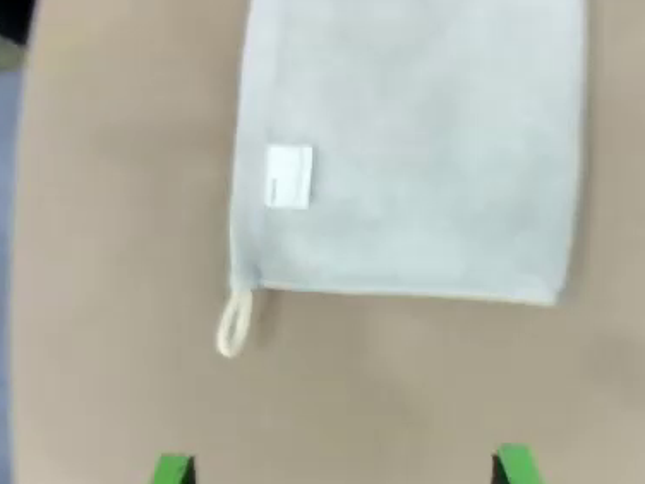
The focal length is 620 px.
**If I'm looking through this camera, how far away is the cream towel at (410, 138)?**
30.8 centimeters

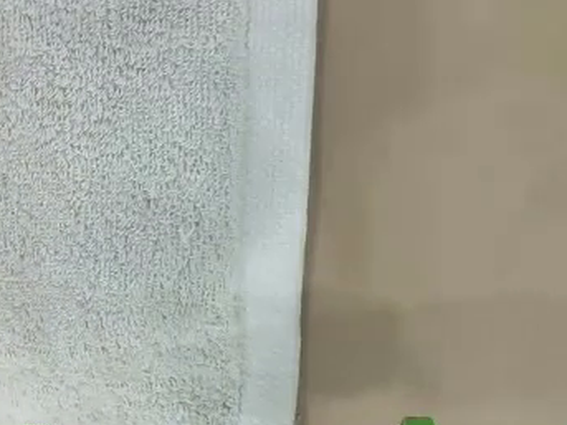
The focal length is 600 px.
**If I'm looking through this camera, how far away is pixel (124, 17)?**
14.7 centimeters

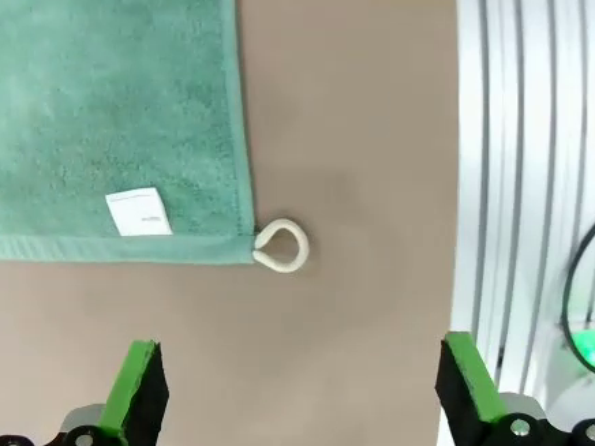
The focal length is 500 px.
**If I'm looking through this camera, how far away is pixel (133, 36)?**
24.9 centimeters

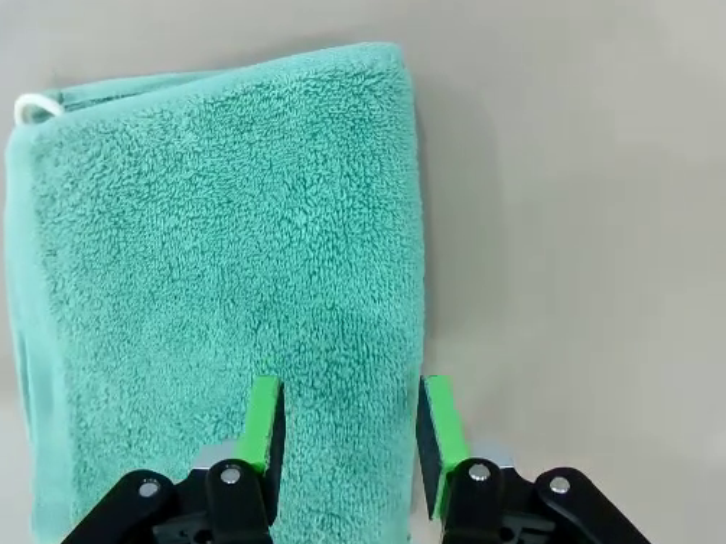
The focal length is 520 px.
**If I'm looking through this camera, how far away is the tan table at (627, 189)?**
17.9 centimeters

